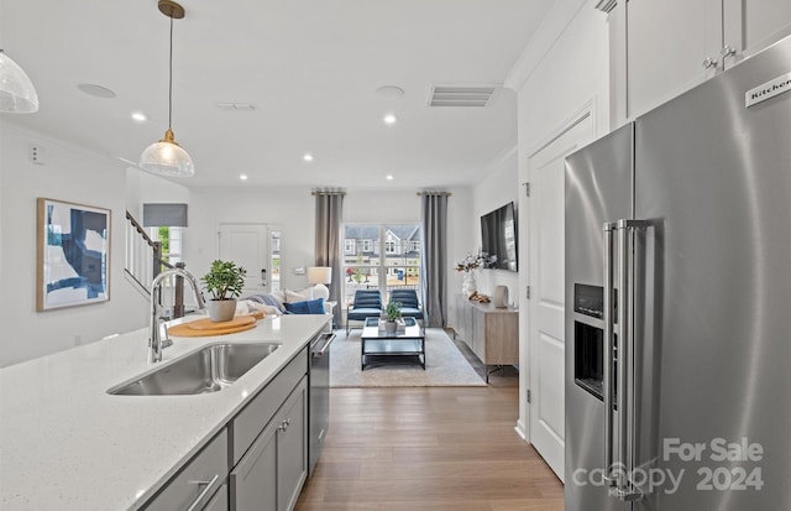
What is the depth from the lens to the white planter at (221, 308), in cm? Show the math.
Edges: (207, 310), (236, 310)
Real span across the line of sight: about 16.9 cm
Apparent span = 236 - 207 = 29 px
Focal length: about 360 px
Distance from the camera = focal length * real span / apparent span = 360 * 16.9 / 29 = 209.8 cm
